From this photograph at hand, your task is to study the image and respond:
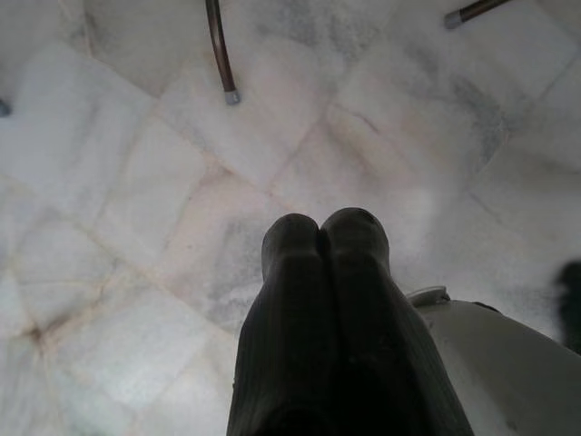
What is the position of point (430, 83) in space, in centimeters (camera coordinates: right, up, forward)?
(22.2, 21.9, 60.6)

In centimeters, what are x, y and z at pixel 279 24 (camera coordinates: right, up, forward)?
(-2.5, 32.9, 63.6)

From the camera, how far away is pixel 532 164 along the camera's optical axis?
58.7cm

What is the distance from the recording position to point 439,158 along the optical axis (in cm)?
60.1

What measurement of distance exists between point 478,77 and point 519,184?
18.3 centimetres

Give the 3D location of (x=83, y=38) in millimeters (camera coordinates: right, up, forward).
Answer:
(-383, 328, 680)

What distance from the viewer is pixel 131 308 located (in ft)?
2.15

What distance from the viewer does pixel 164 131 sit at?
0.65 meters

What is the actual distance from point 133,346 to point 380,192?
0.50 meters

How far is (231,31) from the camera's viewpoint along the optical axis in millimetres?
644

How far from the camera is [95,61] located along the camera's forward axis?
67.4 centimetres

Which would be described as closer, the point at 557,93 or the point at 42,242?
the point at 557,93

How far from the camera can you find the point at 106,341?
0.66 metres

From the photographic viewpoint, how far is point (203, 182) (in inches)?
25.30

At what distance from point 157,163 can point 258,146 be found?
18.0cm

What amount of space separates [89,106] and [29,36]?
0.615 feet

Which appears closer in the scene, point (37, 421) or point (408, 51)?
point (408, 51)

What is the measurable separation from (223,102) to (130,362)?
48.2 centimetres

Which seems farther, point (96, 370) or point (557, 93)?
point (96, 370)

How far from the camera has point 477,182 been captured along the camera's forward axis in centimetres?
59.5

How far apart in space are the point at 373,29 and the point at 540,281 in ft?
1.59
